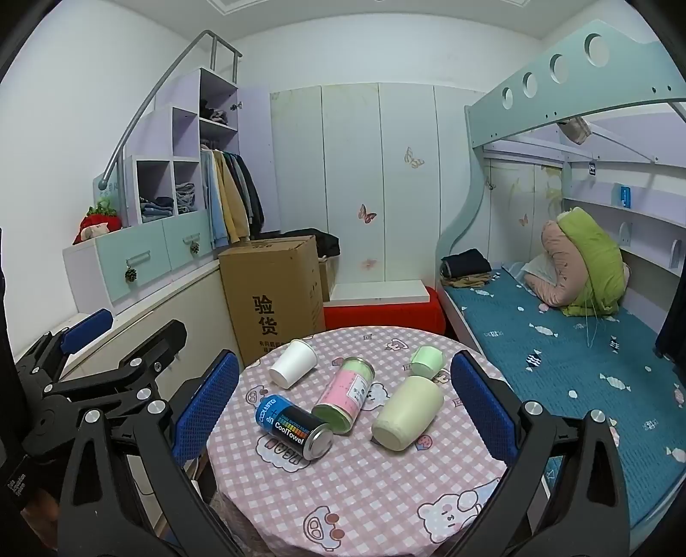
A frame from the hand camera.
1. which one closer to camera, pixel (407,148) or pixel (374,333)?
Pretty sure it's pixel (374,333).
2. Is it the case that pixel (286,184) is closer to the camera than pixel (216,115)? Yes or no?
no
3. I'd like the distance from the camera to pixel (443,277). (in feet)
It's roughly 5.5 feet from the lens.
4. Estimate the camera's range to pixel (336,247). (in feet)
I'd estimate 5.7 feet.
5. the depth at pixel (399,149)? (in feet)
Pixel (399,149) sits about 5.3 feet away.
